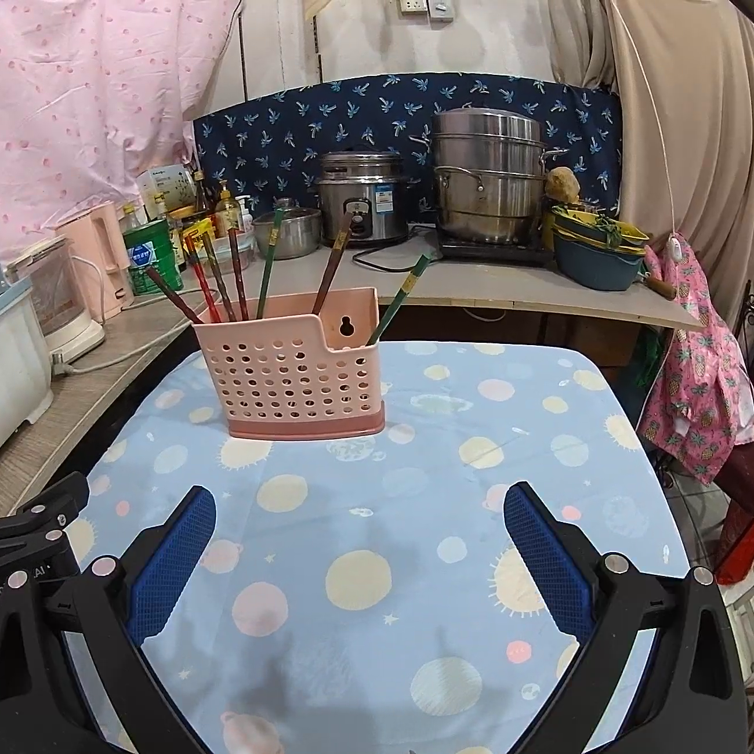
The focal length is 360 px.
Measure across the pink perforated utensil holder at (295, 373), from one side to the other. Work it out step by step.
True span: about 16.2 cm
Edge pixels: (283, 295), (298, 439)
Apparent span = sqrt((298 - 283)^2 + (439 - 295)^2) = 145 px
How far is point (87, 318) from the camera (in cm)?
54.1
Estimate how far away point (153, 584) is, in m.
0.066
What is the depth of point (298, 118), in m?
0.913
